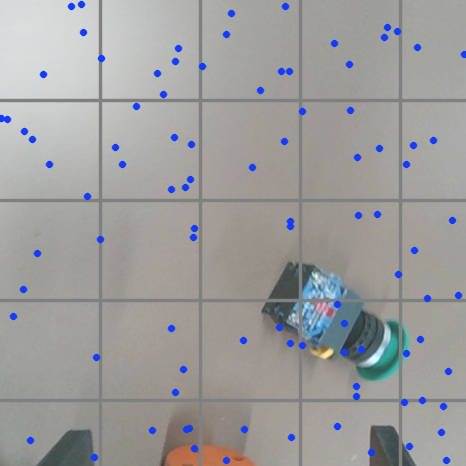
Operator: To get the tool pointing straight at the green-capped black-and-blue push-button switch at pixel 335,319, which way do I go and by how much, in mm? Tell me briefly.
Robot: Correction is 48 millimeters right and 25 millimeters up.
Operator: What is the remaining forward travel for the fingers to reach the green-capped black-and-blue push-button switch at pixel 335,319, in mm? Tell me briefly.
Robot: Roughly 83 millimeters.
